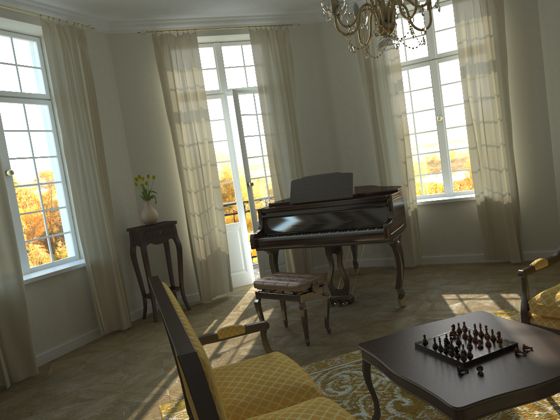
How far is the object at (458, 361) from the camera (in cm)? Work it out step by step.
Opposite edges: (417, 341), (511, 351)
Physical size ≈ 49.7 cm
Apparent size = sqrt((511 - 417)^2 + (351 - 341)^2) = 95 px
Focal length ≈ 480 px
Distance = focal length * physical size / apparent size = 480 * 49.7 / 95 = 251.1 cm
